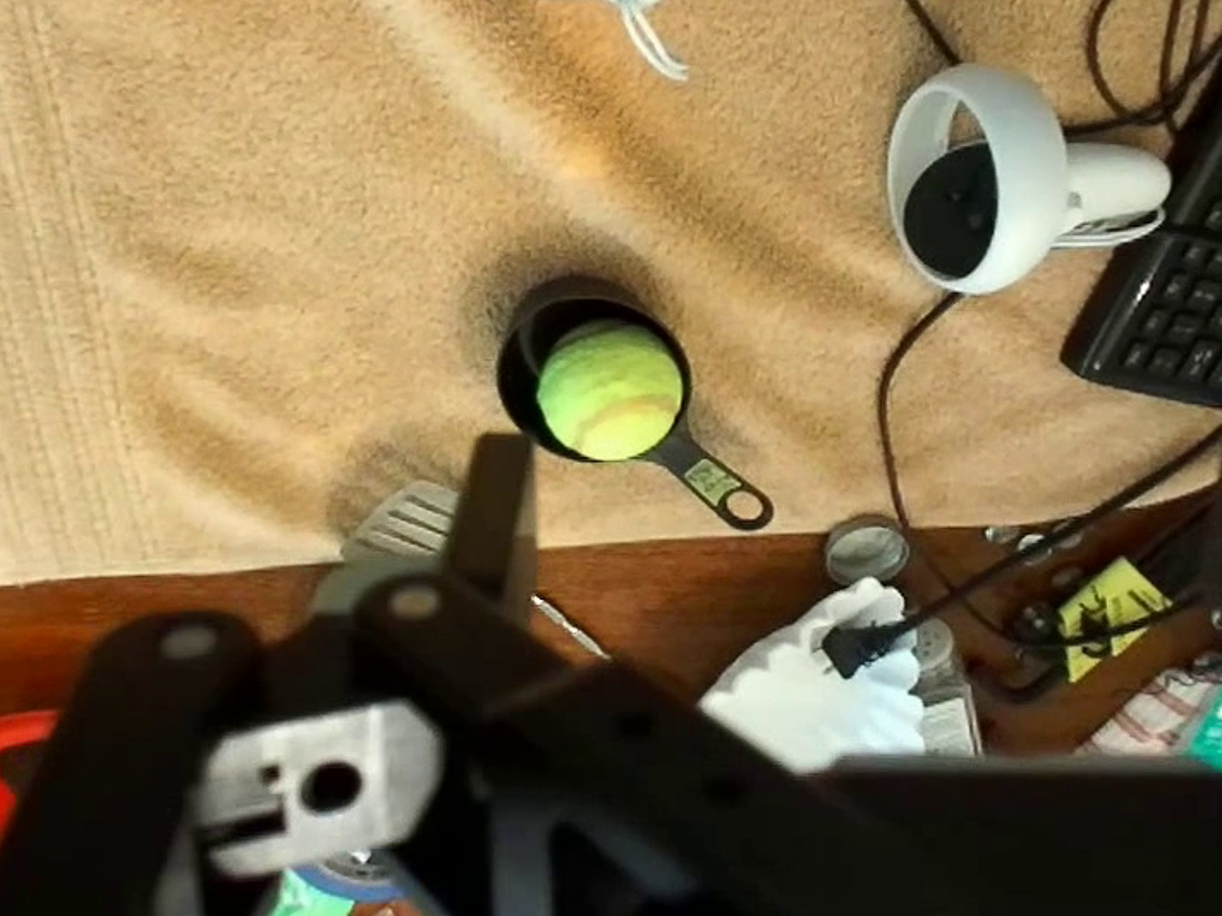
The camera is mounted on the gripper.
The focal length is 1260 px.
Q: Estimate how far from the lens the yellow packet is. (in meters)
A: about 0.686 m
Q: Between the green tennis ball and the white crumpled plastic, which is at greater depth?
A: the white crumpled plastic
